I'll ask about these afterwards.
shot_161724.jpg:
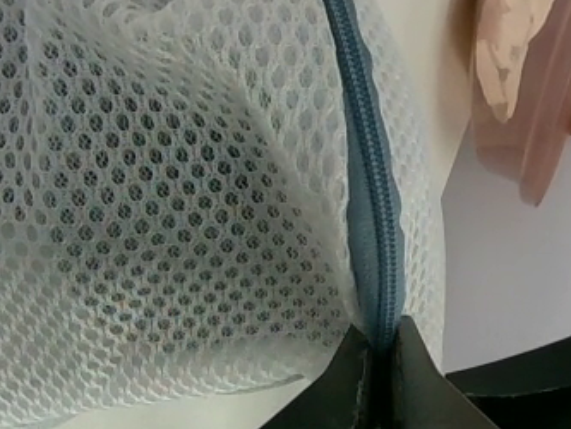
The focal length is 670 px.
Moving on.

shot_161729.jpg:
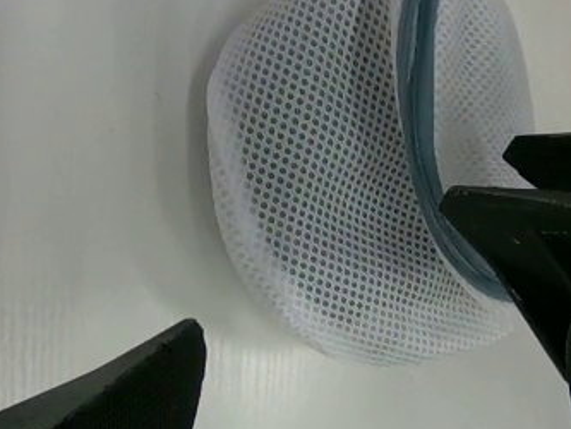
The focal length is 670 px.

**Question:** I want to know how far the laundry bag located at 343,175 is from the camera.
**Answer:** From the viewpoint of this photo, the laundry bag located at 343,175 is 10.7 in away.

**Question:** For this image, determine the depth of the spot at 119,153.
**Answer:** Judging by eye, the spot at 119,153 is 11.3 in from the camera.

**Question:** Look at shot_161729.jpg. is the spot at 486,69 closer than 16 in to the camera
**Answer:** Yes

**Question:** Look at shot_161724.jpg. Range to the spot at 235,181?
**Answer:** The spot at 235,181 sits 5.2 in from the camera.

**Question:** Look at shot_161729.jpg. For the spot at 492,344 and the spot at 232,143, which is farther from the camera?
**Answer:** Comparing the spot at 492,344 with the spot at 232,143, the object at greater depth is the spot at 492,344.

